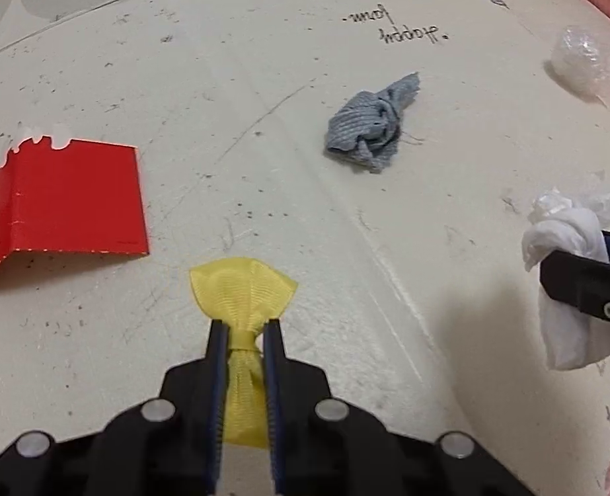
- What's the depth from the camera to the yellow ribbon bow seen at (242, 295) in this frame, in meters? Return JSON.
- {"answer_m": 0.120}
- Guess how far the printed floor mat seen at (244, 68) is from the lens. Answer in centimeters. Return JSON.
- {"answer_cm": 30.9}
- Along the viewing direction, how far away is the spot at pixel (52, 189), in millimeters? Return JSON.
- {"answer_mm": 206}
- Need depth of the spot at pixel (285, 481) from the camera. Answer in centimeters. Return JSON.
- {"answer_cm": 6.5}
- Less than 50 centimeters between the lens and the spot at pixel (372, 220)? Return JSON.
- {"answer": true}
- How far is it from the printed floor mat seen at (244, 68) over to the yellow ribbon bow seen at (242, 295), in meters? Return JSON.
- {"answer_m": 0.251}
